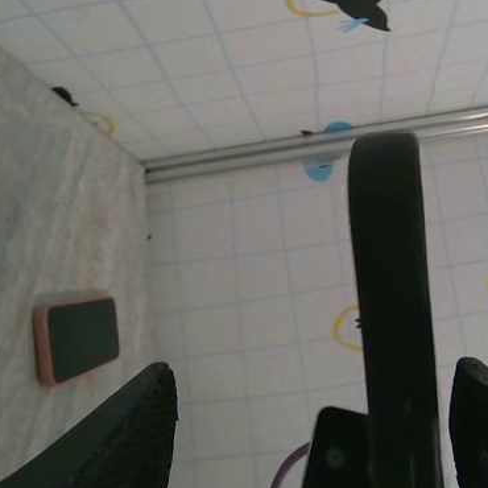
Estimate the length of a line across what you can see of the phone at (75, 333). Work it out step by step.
Physical size ≈ 6.9 cm
Opposite edges: (72, 303), (80, 374)
Apparent size = √((80 - 72)² + (374 - 303)²) = 71 px
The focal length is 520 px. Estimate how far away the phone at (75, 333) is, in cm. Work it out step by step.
Depth = focal length · physical size / apparent size = 520 · 6.9 / 71 = 50.5 cm
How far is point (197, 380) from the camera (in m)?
0.775
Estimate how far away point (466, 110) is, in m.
0.804
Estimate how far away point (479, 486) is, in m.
0.083
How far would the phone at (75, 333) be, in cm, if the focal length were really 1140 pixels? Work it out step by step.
Depth = focal length · physical size / apparent size = 1140 · 6.9 / 71 = 110.8 cm
